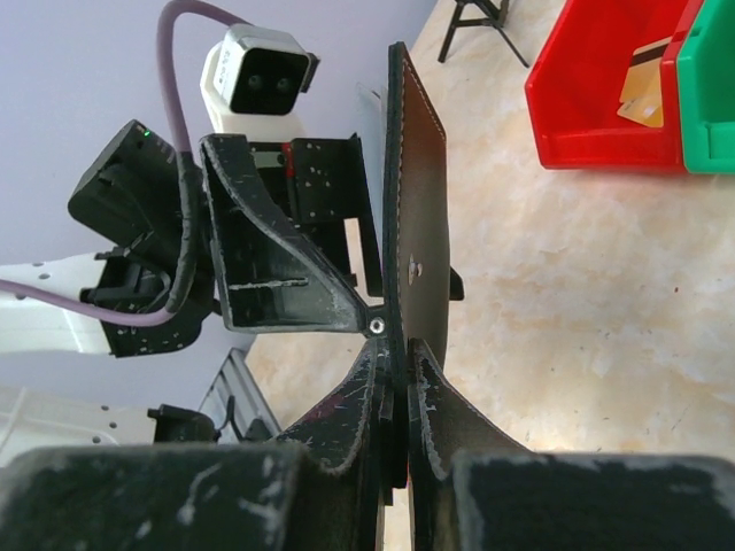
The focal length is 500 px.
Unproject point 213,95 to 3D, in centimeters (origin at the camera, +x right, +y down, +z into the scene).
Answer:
(-8.6, -10.1, 28.8)

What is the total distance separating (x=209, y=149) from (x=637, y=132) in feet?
0.843

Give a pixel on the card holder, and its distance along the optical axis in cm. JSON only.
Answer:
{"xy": [418, 218], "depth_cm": 14.3}

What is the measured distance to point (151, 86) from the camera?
2.258ft

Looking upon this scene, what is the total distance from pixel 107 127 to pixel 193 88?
122 millimetres

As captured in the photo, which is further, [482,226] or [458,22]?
[458,22]

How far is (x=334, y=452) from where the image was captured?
6.8 cm

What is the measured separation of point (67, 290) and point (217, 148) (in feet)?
0.609

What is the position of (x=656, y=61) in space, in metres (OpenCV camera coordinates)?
(0.225, -0.167, 0.366)

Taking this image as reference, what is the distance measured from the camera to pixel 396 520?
400 mm

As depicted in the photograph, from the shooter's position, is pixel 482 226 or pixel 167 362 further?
pixel 167 362

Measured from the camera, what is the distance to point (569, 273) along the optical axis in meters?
0.360

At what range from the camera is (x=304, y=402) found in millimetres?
593

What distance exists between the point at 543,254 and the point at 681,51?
172 mm

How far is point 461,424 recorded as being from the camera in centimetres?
8.1

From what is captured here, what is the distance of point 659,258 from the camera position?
1.005 feet

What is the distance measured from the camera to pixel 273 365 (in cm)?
70.0
